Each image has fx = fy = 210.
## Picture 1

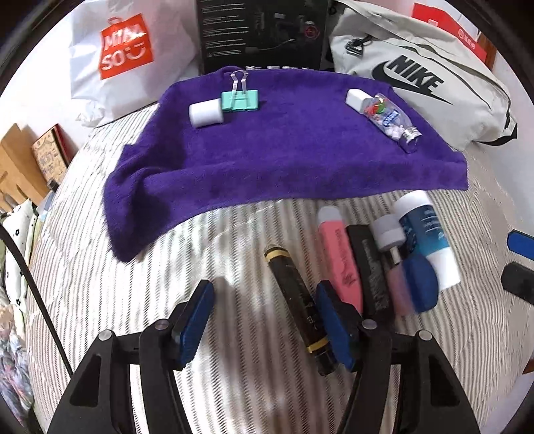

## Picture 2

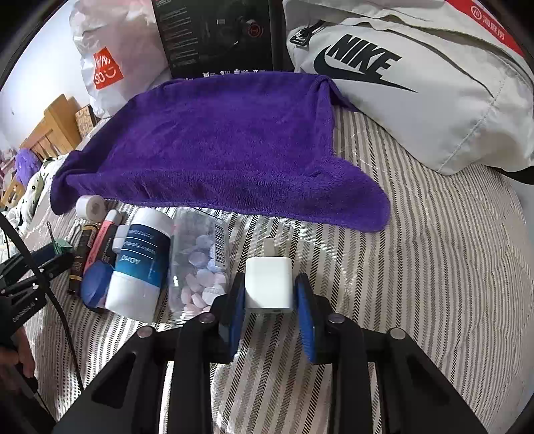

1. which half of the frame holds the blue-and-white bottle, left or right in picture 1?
Right.
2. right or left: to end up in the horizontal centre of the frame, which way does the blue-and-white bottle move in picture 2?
Right.
